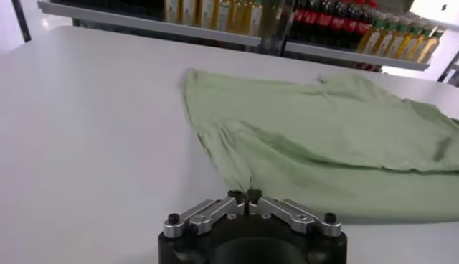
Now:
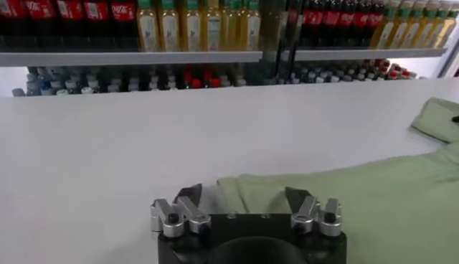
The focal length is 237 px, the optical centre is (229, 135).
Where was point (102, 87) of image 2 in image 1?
hidden
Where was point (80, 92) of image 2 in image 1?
hidden
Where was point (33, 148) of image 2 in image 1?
[90, 49]
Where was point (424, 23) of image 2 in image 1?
[408, 38]
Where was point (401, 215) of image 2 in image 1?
[278, 111]
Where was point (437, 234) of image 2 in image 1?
[291, 119]
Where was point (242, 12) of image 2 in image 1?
[248, 3]
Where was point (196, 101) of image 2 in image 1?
[189, 49]
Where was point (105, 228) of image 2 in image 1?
[124, 81]
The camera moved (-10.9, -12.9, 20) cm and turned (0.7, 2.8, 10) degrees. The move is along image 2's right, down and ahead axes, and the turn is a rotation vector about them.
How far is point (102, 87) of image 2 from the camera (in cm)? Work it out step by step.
Same point in image 1: hidden, so can't triangulate
Depth by eye ≈ 87.5 cm
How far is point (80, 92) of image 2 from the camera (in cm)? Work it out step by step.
Same point in image 1: hidden, so can't triangulate
Depth by eye ≈ 82.4 cm
